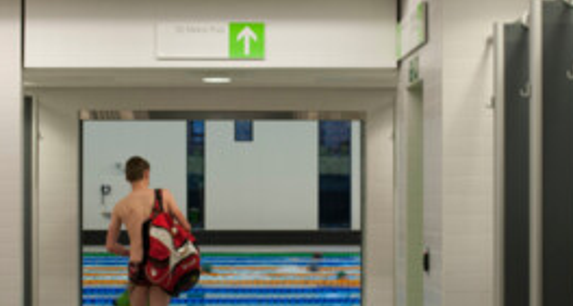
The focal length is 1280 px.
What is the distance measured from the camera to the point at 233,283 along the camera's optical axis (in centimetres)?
1954

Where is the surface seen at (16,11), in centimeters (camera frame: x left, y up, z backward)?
(186, 97, -877)

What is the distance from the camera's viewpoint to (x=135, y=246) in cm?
992

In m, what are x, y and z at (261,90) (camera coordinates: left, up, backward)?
(0.20, 0.50, -10.29)

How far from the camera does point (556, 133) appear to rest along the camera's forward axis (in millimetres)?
5674

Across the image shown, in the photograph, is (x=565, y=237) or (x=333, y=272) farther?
(x=333, y=272)

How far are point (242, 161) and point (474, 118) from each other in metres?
15.2

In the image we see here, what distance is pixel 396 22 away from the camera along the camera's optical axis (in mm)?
9034

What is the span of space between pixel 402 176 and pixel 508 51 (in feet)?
7.33

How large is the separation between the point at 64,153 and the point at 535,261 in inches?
217

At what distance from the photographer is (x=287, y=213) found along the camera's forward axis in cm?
2216

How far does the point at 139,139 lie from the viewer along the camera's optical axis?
71.4 ft

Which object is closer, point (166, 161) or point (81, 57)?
point (81, 57)

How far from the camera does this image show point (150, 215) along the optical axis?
9999 millimetres

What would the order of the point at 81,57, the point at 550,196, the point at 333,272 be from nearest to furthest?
the point at 550,196
the point at 81,57
the point at 333,272

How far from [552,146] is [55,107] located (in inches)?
215

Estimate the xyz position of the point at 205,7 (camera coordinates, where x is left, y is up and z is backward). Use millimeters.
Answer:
(571, 1018, -9007)

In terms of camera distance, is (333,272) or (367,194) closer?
(367,194)

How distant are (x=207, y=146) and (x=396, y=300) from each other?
13.1 m

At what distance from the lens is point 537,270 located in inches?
221

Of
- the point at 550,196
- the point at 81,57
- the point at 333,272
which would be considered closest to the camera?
the point at 550,196

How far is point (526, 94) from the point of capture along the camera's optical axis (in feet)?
20.3

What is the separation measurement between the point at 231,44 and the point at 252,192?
13221mm
